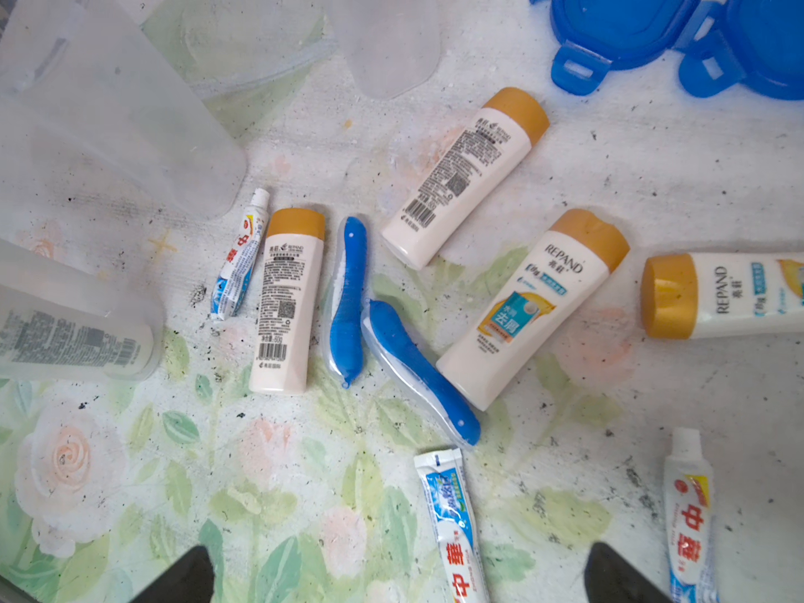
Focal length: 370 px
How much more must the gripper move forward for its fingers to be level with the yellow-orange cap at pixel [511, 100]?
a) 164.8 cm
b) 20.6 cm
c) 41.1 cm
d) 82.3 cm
b
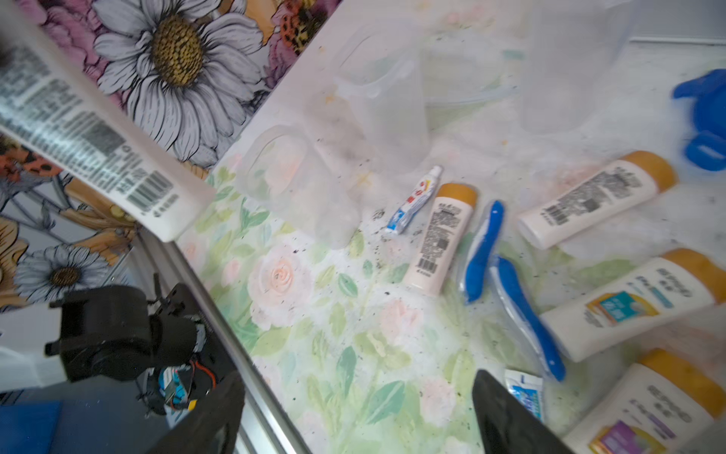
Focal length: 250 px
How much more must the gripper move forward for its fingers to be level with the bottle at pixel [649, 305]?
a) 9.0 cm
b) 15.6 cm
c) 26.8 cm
a
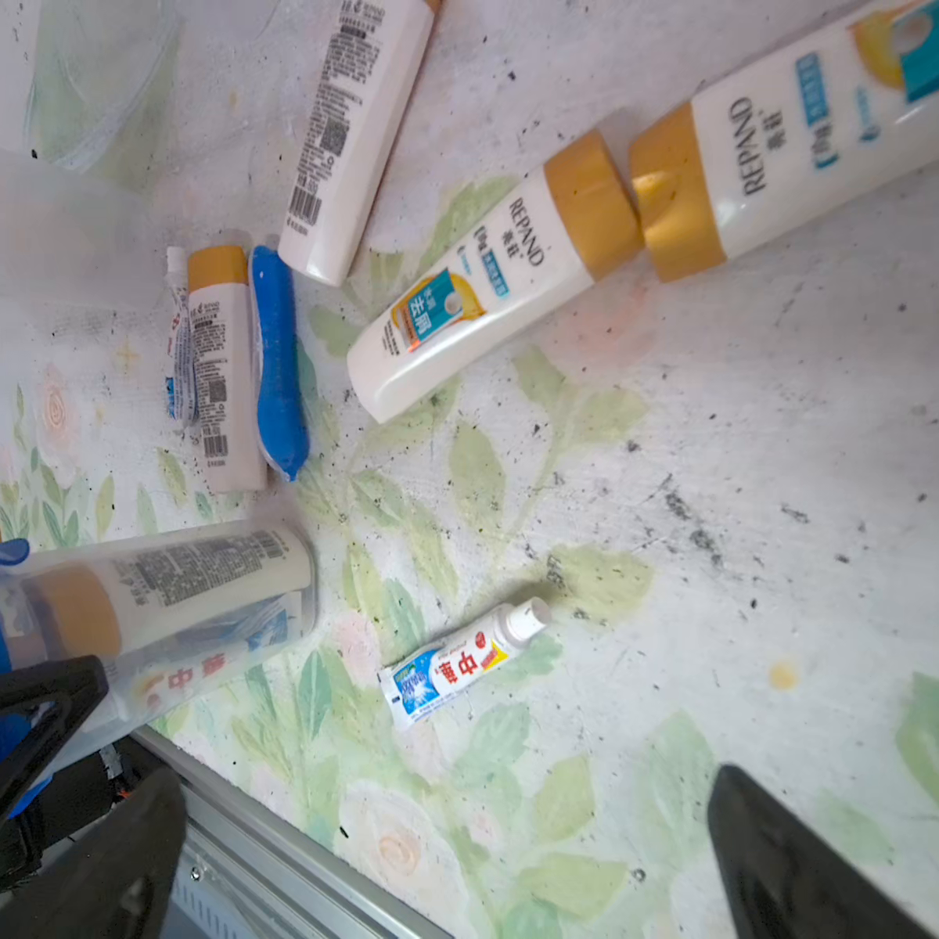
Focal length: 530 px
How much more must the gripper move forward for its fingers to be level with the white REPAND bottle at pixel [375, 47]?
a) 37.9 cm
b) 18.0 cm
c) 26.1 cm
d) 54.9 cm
b
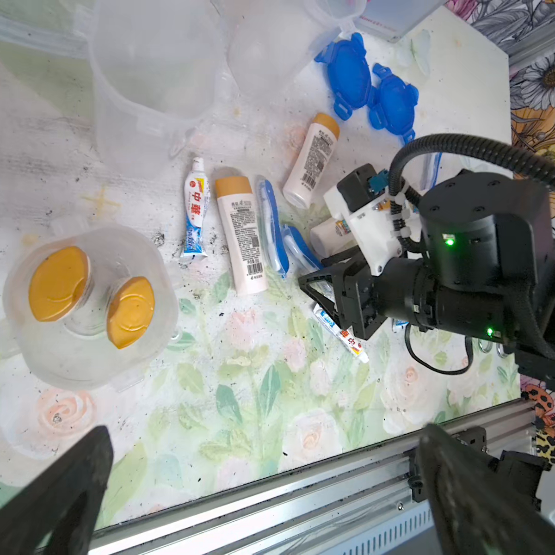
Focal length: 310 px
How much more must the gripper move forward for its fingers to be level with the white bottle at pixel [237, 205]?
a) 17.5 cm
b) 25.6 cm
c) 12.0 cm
b
